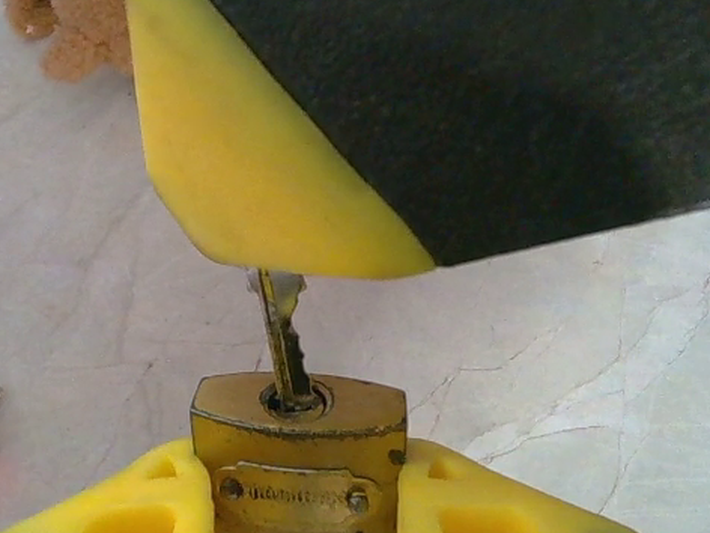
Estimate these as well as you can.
the depth at the spot at [218, 413]?
[A] 137 mm
[B] 83 mm
Answer: [B] 83 mm
What's the depth of the spot at [470, 405] in this frame?
[A] 245 mm
[B] 434 mm
Answer: [A] 245 mm
Estimate the distance between the camera and the spot at [131, 216].
[A] 515 mm
[B] 1268 mm
[C] 328 mm
[D] 808 mm
Answer: [C] 328 mm
how far apart the spot at [573, 496] and the spot at [430, 103]
[A] 134 mm
[B] 216 mm
Answer: [B] 216 mm
Determine the distance from the spot at [218, 413] to the spot at [97, 369].
[A] 105 mm
[B] 23 mm
[C] 225 mm
[D] 49 mm
Answer: [C] 225 mm
